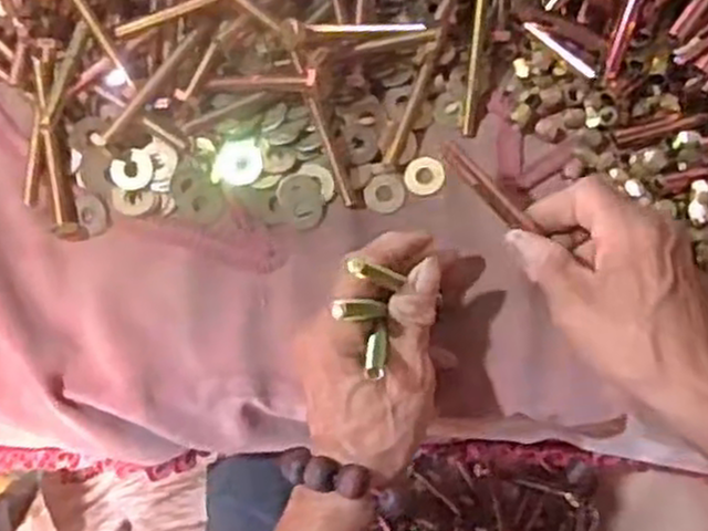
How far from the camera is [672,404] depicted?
16.04 inches

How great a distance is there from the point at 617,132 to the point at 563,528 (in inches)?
20.07

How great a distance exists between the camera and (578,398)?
48.9 cm

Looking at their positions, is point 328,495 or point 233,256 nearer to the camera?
point 328,495

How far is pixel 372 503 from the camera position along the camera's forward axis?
1.410 ft

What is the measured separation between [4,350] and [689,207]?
0.408 meters

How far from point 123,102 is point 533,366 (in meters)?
0.294

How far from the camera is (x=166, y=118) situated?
1.739 feet

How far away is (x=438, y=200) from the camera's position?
52.1 cm

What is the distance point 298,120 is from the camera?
53.0 centimetres

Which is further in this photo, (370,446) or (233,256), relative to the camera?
(233,256)

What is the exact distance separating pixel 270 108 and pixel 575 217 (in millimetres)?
196

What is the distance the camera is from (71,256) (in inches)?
20.65

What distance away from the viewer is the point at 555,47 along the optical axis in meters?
0.525

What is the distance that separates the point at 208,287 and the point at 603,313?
22.6cm

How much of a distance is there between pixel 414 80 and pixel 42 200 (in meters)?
0.238

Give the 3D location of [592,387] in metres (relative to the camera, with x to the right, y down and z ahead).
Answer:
(0.137, 0.070, 0.487)

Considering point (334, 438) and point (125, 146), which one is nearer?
point (334, 438)

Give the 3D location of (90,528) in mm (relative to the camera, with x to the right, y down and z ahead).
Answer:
(-280, 279, 925)

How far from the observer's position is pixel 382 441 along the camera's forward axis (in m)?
0.436

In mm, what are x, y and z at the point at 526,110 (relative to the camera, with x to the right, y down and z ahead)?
(106, -96, 525)
